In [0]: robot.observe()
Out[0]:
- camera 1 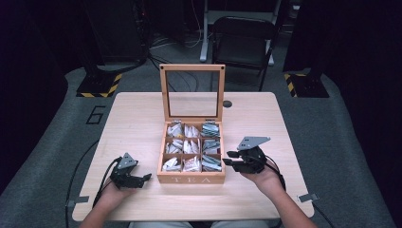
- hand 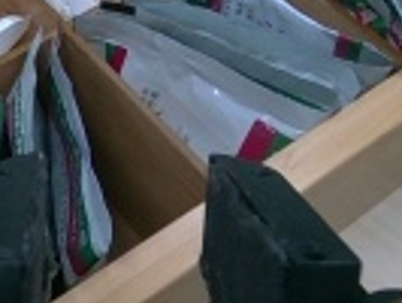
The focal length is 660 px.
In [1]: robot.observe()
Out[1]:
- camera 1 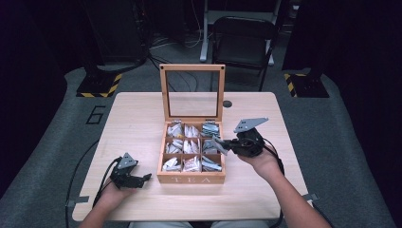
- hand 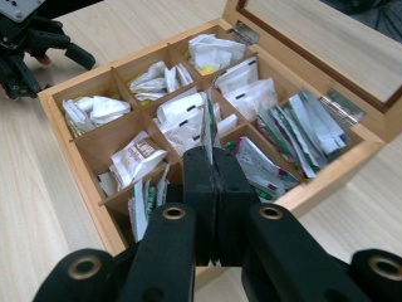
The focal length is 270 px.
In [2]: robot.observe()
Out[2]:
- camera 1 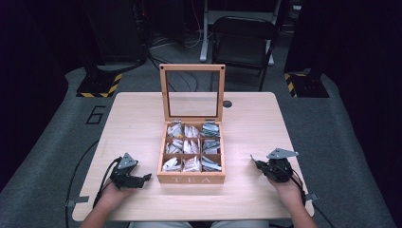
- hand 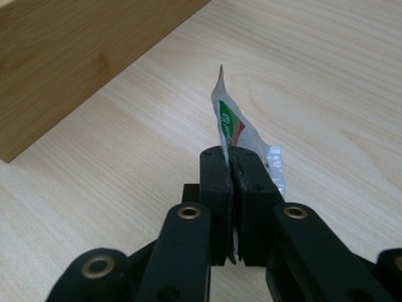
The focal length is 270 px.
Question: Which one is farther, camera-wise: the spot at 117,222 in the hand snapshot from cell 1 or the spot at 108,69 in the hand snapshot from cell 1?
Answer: The spot at 108,69 in the hand snapshot from cell 1 is further away.

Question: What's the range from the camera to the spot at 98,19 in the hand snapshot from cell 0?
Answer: That's 0.191 meters.

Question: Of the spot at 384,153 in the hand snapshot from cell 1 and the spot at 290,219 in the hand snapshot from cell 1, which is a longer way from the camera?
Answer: The spot at 384,153 in the hand snapshot from cell 1 is further.

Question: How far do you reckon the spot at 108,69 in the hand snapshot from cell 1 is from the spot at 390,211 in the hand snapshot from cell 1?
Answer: Roughly 0.319 meters.

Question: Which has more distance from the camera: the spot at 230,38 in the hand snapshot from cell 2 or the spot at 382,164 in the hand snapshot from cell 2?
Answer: The spot at 230,38 in the hand snapshot from cell 2, I'd say.

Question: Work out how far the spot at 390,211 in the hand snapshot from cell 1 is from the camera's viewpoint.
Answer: Close to 0.279 meters.

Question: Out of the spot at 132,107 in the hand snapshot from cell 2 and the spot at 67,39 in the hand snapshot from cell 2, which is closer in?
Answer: It looks like the spot at 67,39 in the hand snapshot from cell 2 is nearer.

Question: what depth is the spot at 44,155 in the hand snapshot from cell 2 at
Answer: It's roughly 0.168 meters from the lens.

